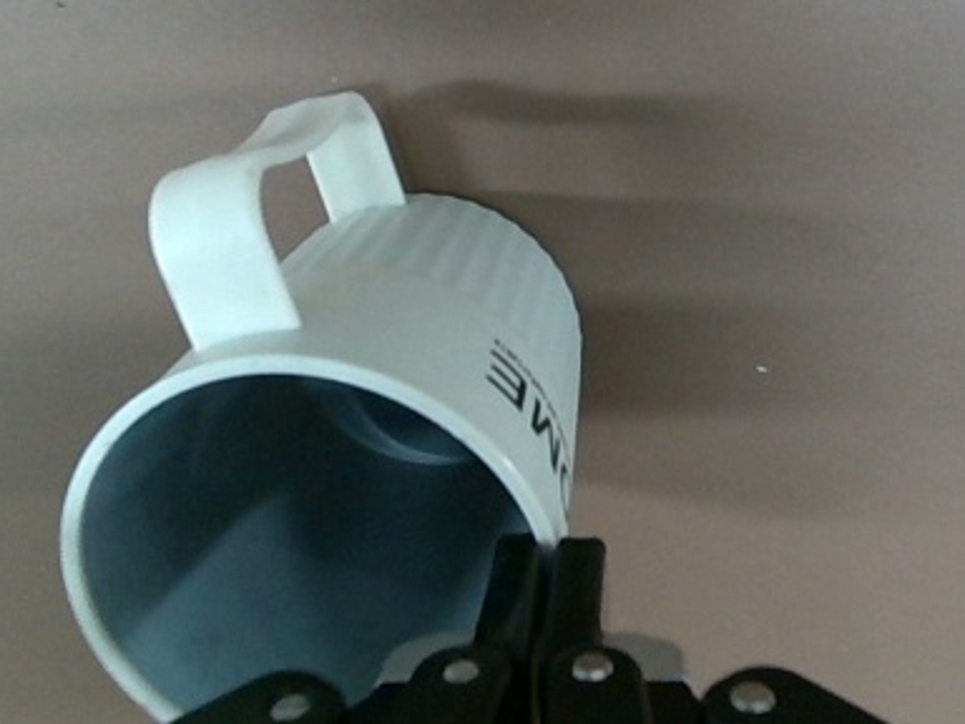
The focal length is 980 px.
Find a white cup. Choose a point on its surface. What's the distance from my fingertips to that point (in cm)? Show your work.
Where the fingertips would meet: at (552, 586), depth ≈ 16.4 cm
White cup: at (300, 504), depth ≈ 21.8 cm
Ahead = object depth − fingertip depth = 21.8 − 16.4 = 5.4 cm
Right of the fingertips ≈ -6.0 cm
Down from the fingertips ≈ 0.1 cm
Straight-line distance = √(ahead² + right² + down²) = √(5.4² + (-6.0)² + 0.1²) = 8.1 cm
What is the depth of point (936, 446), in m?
0.25
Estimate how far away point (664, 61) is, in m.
0.22
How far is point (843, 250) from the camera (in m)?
0.23
